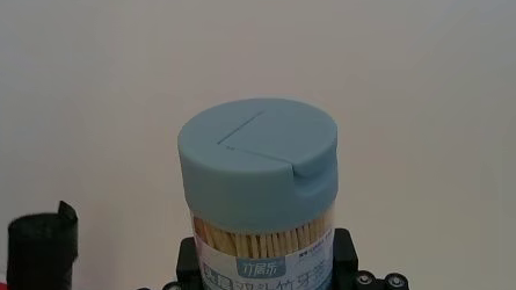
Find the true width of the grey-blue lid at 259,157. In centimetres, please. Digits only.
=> 4.1
